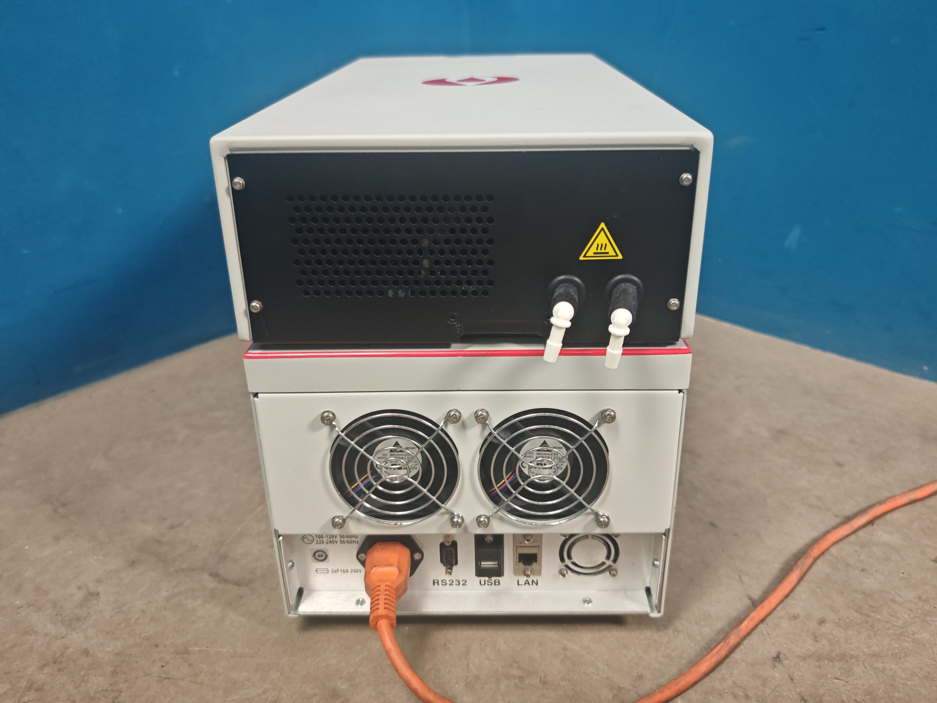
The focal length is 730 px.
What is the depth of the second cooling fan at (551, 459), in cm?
43.6
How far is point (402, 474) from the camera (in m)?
0.42
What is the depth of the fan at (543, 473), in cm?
43.6
